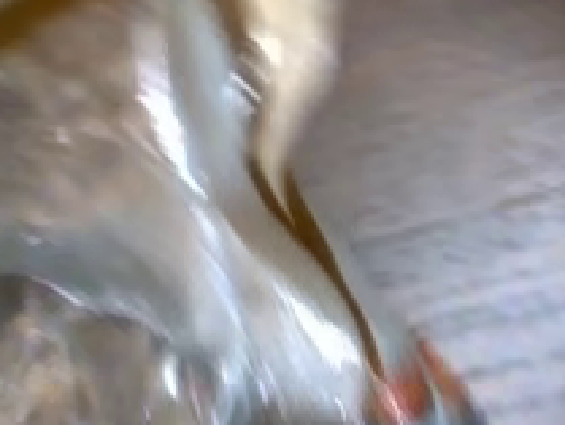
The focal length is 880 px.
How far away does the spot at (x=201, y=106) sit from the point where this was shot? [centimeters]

13.4cm, roughly.

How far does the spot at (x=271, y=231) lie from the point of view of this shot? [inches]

Somewhere near 5.9in.

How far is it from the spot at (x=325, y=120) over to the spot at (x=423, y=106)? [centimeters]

Looks like 1.8cm.

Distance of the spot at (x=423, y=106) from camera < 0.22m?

yes

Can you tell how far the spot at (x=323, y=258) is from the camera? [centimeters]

16.5cm, roughly.

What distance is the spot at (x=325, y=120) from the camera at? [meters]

Roughly 0.157m.

